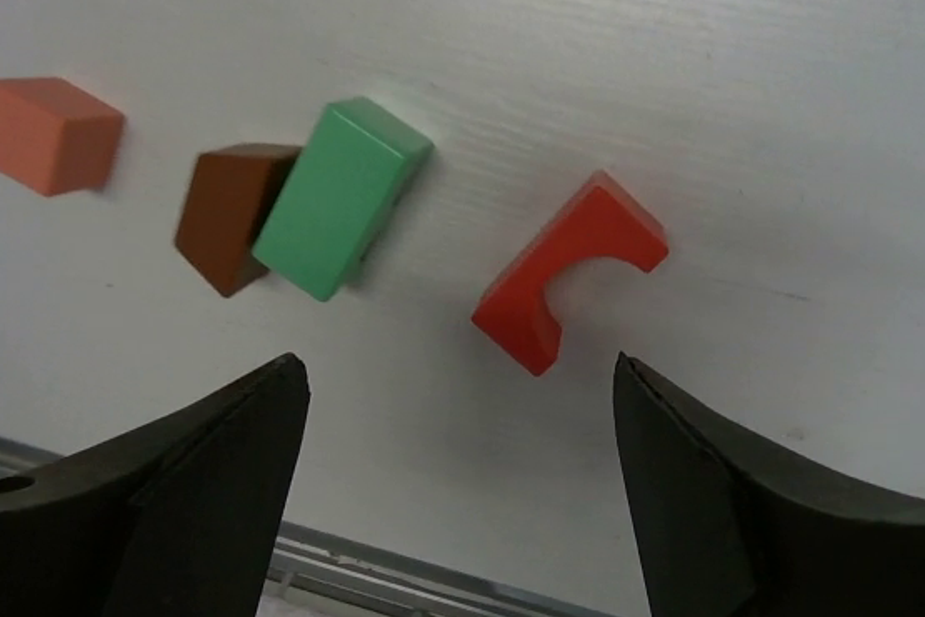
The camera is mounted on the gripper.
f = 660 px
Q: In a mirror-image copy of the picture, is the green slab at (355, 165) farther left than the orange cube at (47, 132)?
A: Yes.
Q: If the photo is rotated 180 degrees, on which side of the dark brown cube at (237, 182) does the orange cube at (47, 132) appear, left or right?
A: Right.
